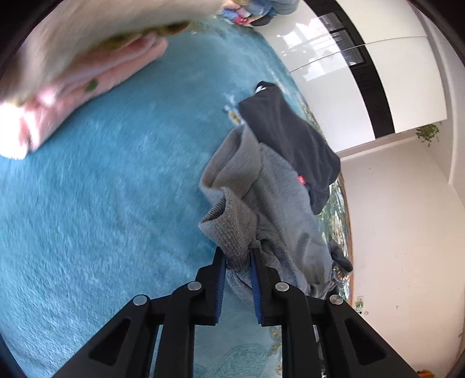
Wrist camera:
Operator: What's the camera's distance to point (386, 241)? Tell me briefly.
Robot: Somewhere near 66in.
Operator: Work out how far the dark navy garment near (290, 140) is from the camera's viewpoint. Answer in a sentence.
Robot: It's about 15in away.
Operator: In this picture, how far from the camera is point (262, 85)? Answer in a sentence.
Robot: It's roughly 14in from the lens.
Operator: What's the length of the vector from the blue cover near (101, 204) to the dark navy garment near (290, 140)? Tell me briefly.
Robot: Roughly 15in in a straight line.
